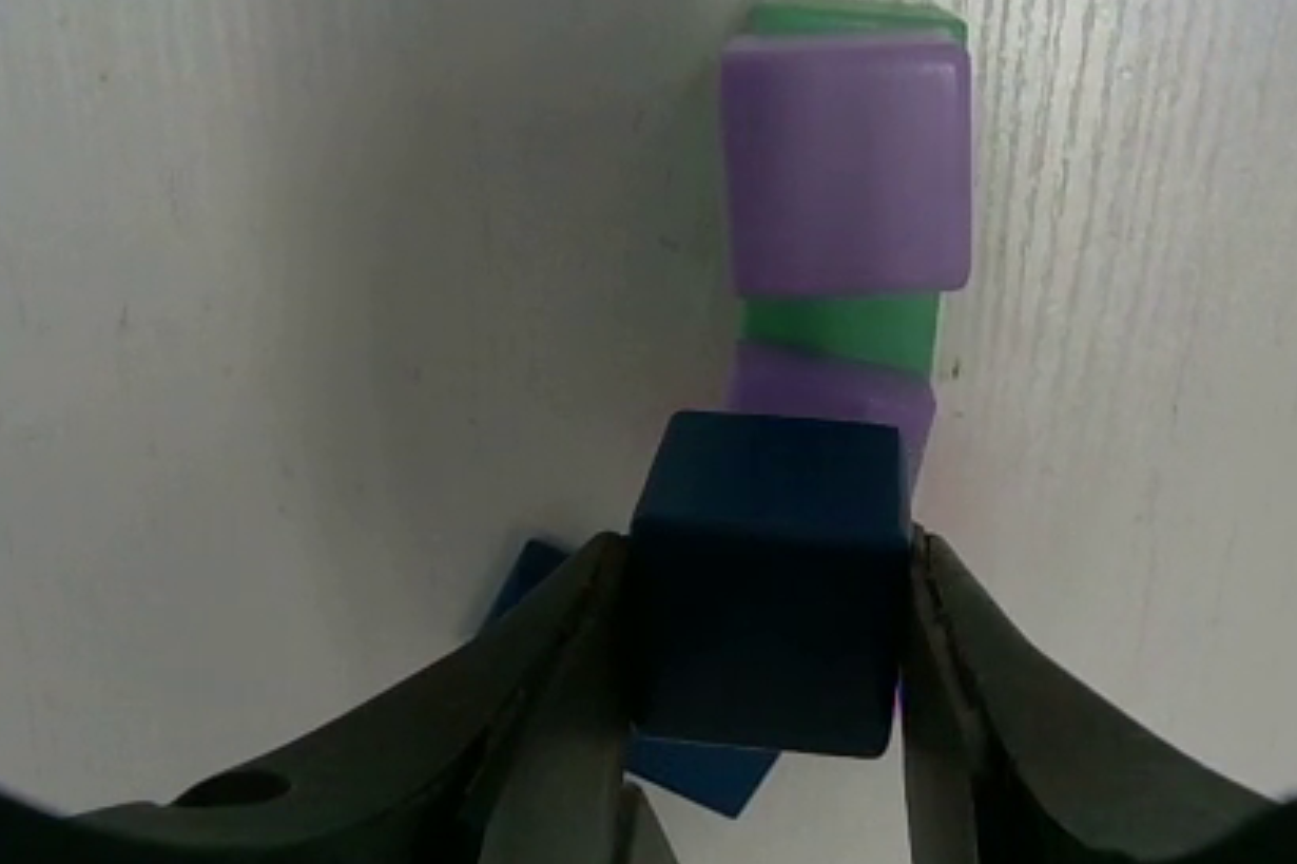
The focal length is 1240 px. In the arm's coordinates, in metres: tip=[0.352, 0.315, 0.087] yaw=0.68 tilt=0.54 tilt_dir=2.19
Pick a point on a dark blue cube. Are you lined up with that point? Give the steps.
Dark blue cube: pixel (770, 520)
Where the gripper would land: (771, 558)
Error right in the picture ≈ 0.000 m
Error up in the picture ≈ 0.011 m
Picture right, in the arm's axes = (cos(yaw), sin(yaw)) = (cos(0.68), sin(0.68)) = (0.778, 0.629)
Picture up, in the arm's axes = (-sin(yaw), cos(yaw)) = (-0.629, 0.778)
Move = error right × picture right + error up × picture up = 0.000 × (0.778, 0.629) + 0.011 × (-0.629, 0.778) = (-0.007, 0.009) m
New position = tip + move = (0.352, 0.315) + (-0.007, 0.009) = (0.345, 0.324) m
Distance to move = √((-0.007)² + 0.009²) = 0.011 m
Lined up (within 0.02 m)? 0.011 < 0.02, so yes
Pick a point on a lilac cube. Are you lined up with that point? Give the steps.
Lilac cube: pixel (846, 131)
Where the gripper would land: (771, 558)
Error right in the picture ≈ 0.009 m
Error up in the picture ≈ 0.048 m
Picture right, in the arm's axes = (cos(yaw), sin(yaw)) = (cos(0.68), sin(0.68)) = (0.778, 0.629)
Picture up, in the arm's axes = (-sin(yaw), cos(yaw)) = (-0.629, 0.778)
Move = error right × picture right + error up × picture up = 0.009 × (0.778, 0.629) + 0.048 × (-0.629, 0.778) = (-0.023, 0.043) m
New position = tip + move = (0.352, 0.315) + (-0.023, 0.043) = (0.329, 0.358) m
Distance to move = √((-0.023)² + 0.043²) = 0.049 m
Lined up (within 0.02 m)? 0.049 ≥ 0.02, so no
